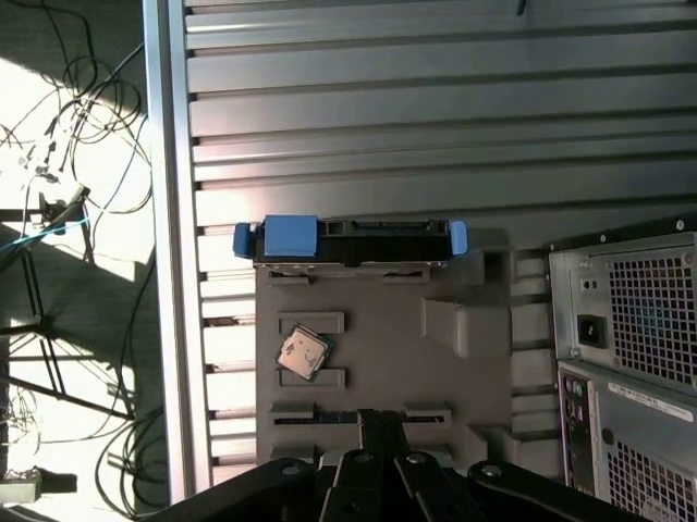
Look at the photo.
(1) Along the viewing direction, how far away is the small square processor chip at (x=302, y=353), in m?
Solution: 0.352 meters
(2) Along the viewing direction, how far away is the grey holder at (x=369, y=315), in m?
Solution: 0.367 meters
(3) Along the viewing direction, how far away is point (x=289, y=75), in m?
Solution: 0.380 meters
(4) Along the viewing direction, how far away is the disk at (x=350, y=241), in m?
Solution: 0.221 meters
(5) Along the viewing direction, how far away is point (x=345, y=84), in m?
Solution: 0.381 meters
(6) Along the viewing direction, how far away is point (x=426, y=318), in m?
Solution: 0.365 meters
